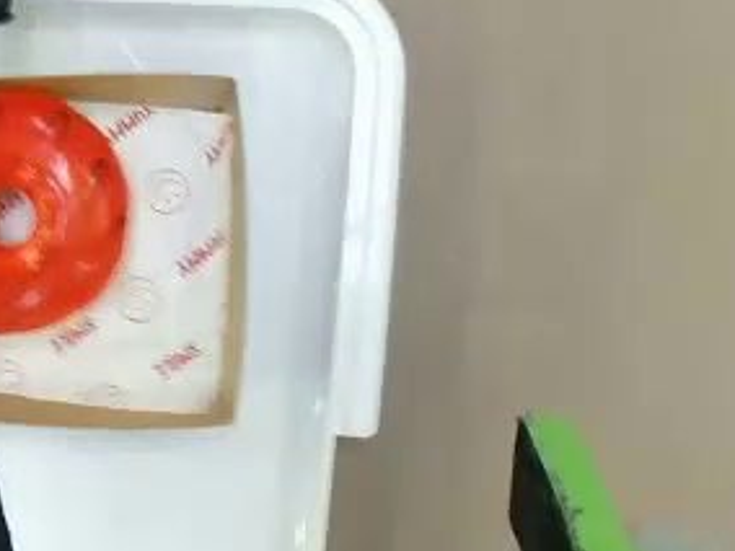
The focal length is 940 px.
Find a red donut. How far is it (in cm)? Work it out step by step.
Pixel: (11, 143)
Opposite edges: (12, 89), (12, 332)
Size in the image = 332 - 89 = 243 px
Physical size ≈ 9.2 cm
Distance = focal length × physical size / size in the image = 940 × 9.2 / 243 = 35.6 cm
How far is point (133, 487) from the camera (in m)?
0.363
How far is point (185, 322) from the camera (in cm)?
36.3
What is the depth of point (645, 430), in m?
0.356
